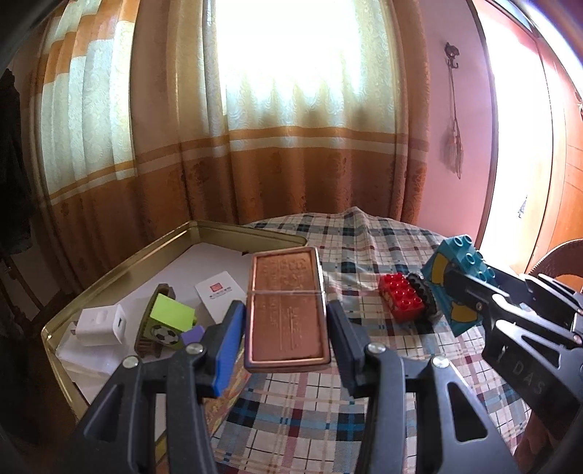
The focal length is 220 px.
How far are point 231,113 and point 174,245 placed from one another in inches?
18.07

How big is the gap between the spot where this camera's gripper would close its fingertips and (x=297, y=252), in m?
0.034

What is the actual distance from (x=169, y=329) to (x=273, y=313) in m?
0.106

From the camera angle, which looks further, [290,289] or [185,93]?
[185,93]

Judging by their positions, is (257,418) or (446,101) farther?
(446,101)

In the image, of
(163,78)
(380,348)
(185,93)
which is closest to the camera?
(380,348)

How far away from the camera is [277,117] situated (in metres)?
0.566

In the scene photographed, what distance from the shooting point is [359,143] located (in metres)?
0.618

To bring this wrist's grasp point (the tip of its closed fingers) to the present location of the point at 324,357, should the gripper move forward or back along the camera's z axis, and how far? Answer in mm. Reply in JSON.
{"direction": "back", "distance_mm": 39}

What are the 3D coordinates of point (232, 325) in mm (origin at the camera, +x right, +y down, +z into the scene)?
(-24, 34, 95)

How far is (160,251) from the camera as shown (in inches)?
10.98

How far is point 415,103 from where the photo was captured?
46.0 cm

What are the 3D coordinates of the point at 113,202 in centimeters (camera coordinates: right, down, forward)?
(-71.0, -19.7, 70.8)

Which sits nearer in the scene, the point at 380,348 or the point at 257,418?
the point at 380,348

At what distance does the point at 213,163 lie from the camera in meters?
0.640

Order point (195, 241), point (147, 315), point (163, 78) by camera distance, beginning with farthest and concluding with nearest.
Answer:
point (163, 78) → point (195, 241) → point (147, 315)

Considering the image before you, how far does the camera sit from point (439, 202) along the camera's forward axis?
2.432 feet

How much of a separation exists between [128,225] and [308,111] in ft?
2.618

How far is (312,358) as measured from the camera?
0.302ft

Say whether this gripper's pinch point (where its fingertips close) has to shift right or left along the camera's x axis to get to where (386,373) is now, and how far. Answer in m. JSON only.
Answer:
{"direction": "right", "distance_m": 0.034}

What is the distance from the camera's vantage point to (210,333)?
3.42 inches

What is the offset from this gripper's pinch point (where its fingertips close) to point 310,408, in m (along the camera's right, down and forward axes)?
(0.019, 0.088, 0.008)

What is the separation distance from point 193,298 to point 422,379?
0.778 feet

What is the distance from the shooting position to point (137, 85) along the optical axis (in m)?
0.422

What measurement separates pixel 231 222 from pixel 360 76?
2.180ft

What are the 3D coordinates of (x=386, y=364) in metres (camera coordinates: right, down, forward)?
(0.036, 0.041, 0.066)

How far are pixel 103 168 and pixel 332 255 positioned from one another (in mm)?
937
